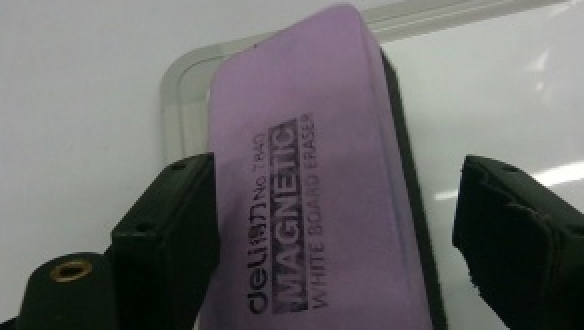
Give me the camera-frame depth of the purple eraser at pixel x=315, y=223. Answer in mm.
~82 mm.
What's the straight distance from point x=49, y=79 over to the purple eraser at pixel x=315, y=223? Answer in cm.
~16.2 cm.
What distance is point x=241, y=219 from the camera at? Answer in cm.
~8.7 cm.
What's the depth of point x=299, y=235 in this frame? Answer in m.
~0.082 m.
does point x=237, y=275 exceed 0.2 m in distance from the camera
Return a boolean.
False
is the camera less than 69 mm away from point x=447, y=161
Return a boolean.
False
